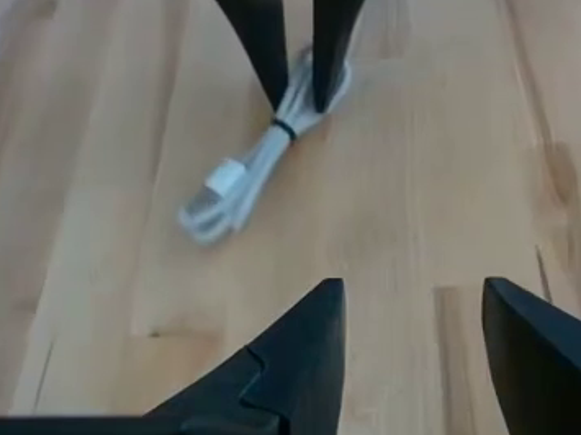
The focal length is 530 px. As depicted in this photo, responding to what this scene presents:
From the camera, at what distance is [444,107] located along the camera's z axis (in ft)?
0.825

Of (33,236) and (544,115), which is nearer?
(544,115)

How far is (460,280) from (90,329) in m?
0.160

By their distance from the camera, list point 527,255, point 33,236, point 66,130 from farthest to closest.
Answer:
point 66,130, point 33,236, point 527,255

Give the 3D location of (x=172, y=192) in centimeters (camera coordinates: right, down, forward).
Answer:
(-5.6, -1.2, 27.0)

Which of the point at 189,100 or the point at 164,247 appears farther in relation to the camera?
the point at 189,100

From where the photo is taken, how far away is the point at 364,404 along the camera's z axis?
0.198 m

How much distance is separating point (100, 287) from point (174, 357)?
0.052m

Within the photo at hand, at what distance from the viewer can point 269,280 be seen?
0.767 feet

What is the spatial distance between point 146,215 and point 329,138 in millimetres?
95

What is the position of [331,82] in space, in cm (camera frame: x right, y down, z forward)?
(2.0, -6.3, 25.1)

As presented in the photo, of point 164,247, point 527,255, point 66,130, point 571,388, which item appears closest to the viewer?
point 571,388

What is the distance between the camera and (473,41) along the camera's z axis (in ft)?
0.873

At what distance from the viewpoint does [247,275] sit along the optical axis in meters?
0.237

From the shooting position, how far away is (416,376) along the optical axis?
0.197 m

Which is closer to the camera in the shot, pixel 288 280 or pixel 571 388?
pixel 571 388

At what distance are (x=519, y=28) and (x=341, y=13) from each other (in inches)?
4.06

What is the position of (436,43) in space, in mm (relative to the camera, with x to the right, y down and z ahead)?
(77, -92, 272)

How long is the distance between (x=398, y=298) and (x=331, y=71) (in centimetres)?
10.9

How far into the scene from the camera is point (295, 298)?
226 millimetres

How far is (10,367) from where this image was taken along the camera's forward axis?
248mm

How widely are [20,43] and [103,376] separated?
9.10 inches

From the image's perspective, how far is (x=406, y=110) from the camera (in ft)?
0.843
